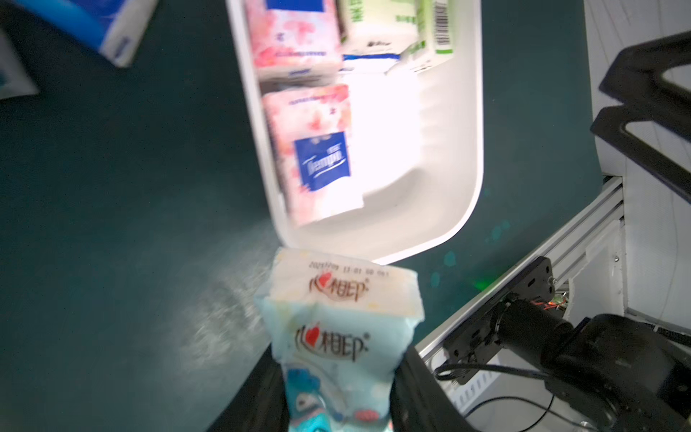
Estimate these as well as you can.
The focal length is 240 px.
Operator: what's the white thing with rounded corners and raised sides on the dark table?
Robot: it's a white plastic bin or tray with some small packets in it.
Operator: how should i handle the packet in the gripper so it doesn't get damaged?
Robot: hold it gently by its sides, since the soft plastic wrapping can get crushed or torn if you squeeze hard.
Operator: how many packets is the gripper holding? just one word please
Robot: one
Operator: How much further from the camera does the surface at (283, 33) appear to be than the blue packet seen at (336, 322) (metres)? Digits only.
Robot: 0.057
